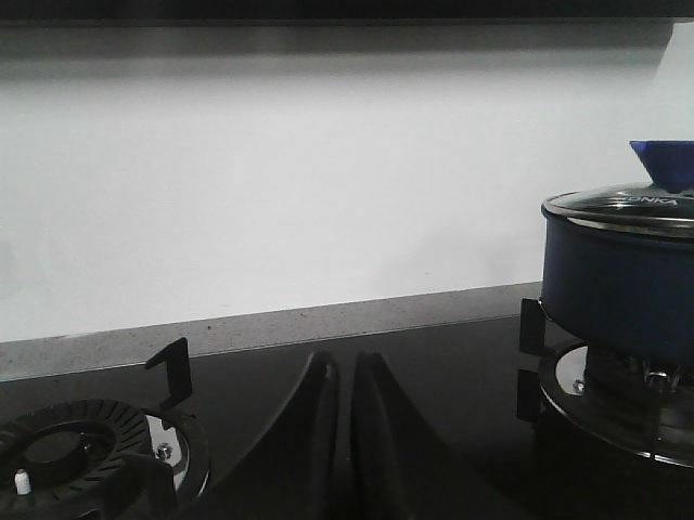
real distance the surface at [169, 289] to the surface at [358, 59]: 31.3 cm
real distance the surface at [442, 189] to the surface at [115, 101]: 35.2 cm
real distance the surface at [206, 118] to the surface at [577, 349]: 40.4 cm
